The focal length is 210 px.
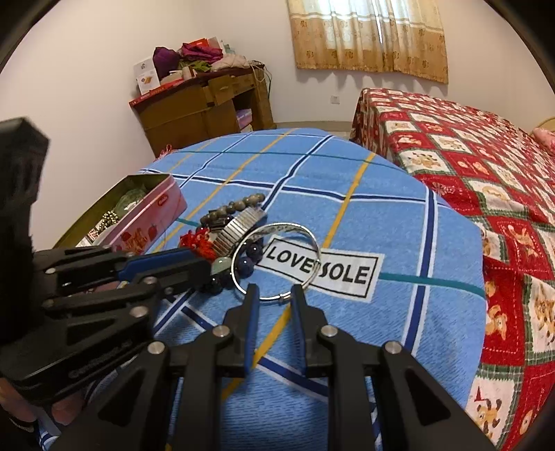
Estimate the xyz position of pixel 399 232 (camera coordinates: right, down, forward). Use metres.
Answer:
(0.094, -0.003, 0.135)

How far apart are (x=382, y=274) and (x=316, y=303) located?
4.7 centimetres

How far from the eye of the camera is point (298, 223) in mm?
187

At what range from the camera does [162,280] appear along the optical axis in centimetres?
10.9

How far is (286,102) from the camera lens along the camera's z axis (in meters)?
1.88

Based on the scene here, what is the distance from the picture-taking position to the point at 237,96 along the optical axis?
1.54m

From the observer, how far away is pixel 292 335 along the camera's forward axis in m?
0.12

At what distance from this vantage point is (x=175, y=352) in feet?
0.22

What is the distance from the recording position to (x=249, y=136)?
37.4cm

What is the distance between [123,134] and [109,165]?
9.08 inches

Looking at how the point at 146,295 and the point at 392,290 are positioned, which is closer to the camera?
the point at 146,295

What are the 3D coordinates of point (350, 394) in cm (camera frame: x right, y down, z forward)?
(2.3, 4.6, 4.6)

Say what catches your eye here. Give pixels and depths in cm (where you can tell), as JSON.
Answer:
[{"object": "blue checked cloth", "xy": [399, 222], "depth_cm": 14.2}, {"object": "silver bangle", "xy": [278, 260]}, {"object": "printed label", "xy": [323, 272], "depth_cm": 14.7}]

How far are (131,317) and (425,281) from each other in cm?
15.6

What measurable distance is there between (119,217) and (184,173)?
0.13 m

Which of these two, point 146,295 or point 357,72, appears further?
point 357,72

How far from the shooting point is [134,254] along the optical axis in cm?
12.5

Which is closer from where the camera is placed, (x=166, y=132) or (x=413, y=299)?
(x=413, y=299)
